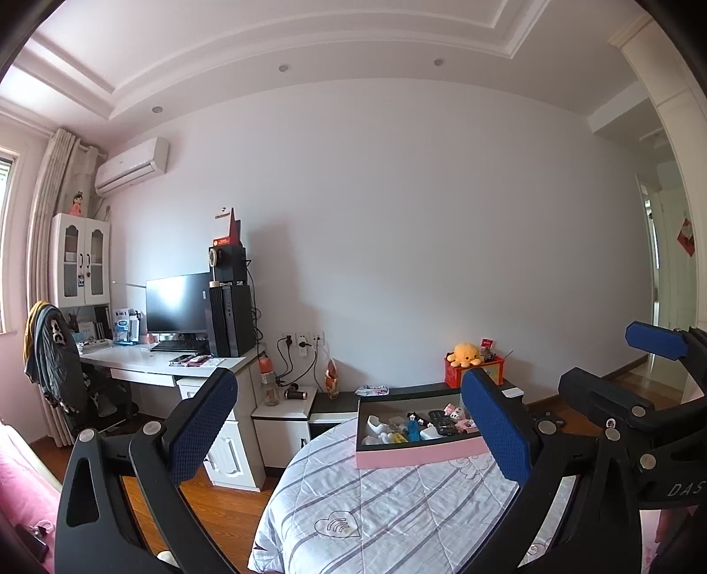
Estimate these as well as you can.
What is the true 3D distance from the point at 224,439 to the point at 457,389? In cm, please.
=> around 107.7cm
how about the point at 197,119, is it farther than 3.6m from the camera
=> no
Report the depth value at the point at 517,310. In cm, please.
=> around 156.4cm
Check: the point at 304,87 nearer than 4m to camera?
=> yes
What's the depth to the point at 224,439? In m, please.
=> around 1.073m
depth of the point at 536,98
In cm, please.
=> around 149.9cm
